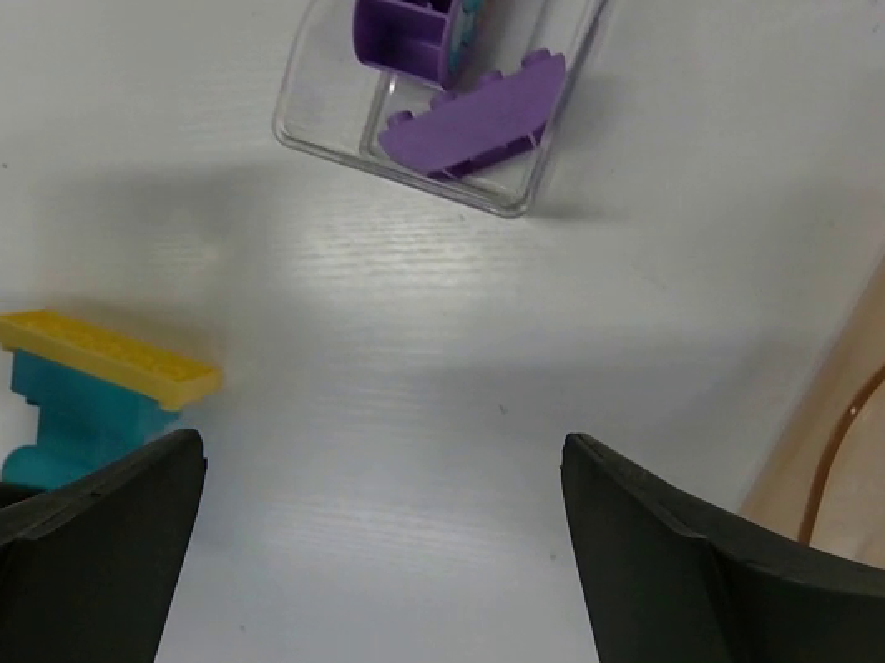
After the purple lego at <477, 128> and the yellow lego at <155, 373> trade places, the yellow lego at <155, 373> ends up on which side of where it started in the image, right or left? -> right
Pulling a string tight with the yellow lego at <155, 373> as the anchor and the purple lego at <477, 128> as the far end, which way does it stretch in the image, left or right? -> right
